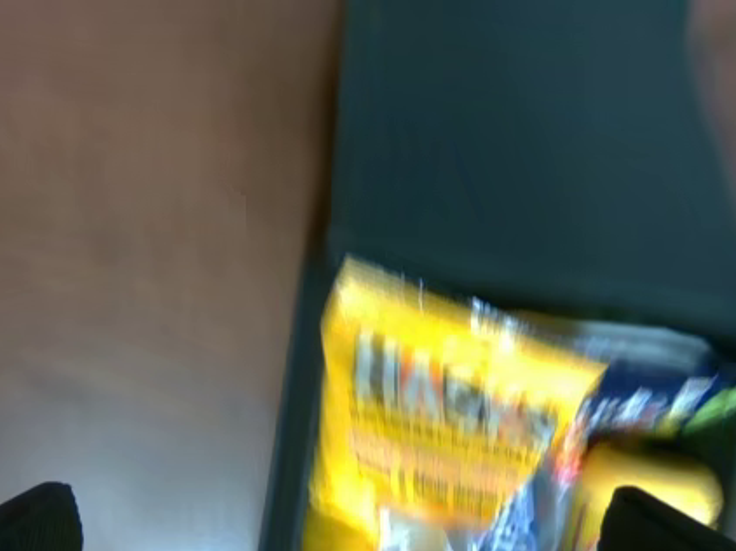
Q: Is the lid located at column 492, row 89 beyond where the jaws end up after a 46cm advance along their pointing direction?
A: no
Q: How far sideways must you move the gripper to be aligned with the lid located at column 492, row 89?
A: Roughly 8.3cm right for the lid located at column 492, row 89.
